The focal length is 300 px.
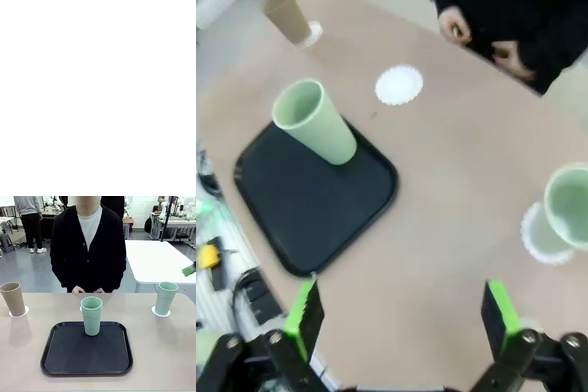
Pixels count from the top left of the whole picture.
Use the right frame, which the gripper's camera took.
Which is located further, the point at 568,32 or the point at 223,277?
the point at 223,277

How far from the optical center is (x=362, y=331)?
435 mm

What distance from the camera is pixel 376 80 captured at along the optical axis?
23.11 inches

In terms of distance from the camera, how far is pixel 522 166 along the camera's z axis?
0.453m

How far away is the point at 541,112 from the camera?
0.473 m

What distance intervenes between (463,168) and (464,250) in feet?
0.441

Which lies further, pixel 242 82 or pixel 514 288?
pixel 242 82

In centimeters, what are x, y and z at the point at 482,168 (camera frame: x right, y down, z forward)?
(14.7, -4.5, 47.0)

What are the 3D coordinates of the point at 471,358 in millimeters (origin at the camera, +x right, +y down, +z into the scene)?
(118, 239, 383)

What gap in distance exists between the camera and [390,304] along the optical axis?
0.439 metres

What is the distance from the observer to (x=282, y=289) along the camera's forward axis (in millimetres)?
491

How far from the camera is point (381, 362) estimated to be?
1.353 ft

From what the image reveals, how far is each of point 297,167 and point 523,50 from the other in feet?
1.780

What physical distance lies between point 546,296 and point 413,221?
0.792 feet

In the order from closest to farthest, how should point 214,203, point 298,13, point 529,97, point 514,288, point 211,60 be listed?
point 514,288
point 529,97
point 298,13
point 214,203
point 211,60

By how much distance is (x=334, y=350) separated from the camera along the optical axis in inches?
17.12

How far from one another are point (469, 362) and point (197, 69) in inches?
132.63
